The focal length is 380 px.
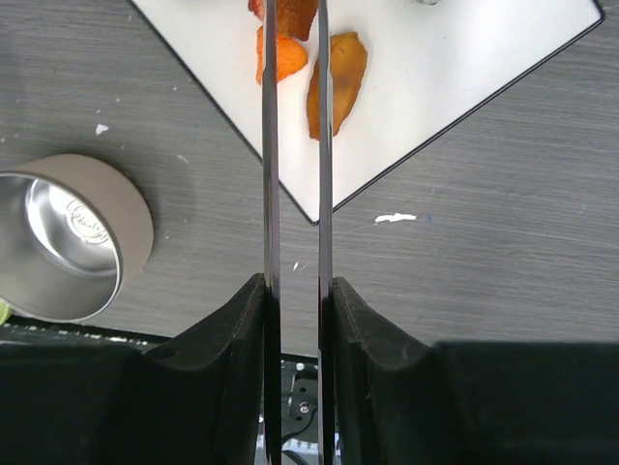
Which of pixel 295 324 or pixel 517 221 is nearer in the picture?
pixel 517 221

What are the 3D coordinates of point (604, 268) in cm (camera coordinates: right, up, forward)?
(24.3, -2.6, 30.5)

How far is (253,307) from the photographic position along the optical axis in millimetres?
105

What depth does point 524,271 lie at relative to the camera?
310 millimetres

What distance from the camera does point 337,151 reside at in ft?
0.87

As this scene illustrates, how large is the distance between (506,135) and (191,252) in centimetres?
26.1

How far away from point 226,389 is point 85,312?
0.27m

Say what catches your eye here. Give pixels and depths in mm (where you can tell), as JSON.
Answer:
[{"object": "white plate", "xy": [464, 58], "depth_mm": 236}, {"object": "red-orange chunk", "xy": [293, 12]}]

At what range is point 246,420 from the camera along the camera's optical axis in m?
0.09

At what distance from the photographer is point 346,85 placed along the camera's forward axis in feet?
0.79

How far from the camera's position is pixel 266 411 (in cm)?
11.9

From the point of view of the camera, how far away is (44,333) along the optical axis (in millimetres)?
375

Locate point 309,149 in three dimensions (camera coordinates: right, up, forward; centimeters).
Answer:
(0.4, 6.1, 26.5)

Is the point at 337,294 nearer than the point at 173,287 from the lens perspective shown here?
Yes

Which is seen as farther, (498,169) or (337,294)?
(498,169)

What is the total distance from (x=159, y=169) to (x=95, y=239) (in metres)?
0.09

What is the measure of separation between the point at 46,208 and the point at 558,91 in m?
0.39

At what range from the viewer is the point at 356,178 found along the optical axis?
0.879 feet
